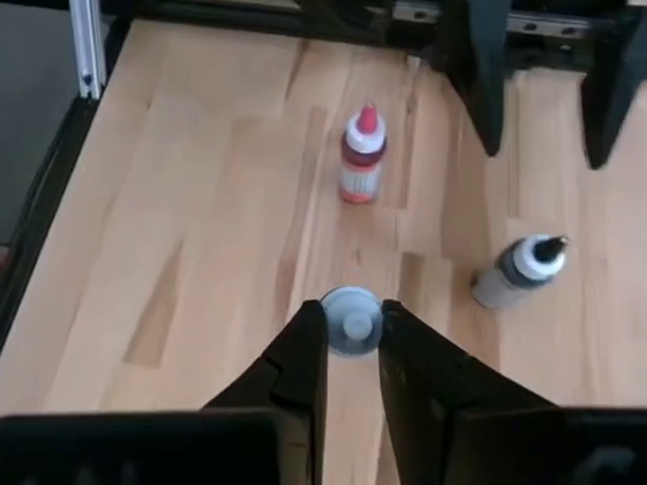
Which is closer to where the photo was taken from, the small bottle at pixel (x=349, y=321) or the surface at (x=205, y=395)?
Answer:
small bottle at pixel (x=349, y=321)
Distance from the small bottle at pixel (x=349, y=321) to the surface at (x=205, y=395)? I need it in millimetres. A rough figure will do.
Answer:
278
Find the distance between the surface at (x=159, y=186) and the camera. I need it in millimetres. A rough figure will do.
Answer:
400
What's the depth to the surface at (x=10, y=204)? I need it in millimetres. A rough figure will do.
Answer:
1321
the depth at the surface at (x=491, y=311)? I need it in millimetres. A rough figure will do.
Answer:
363
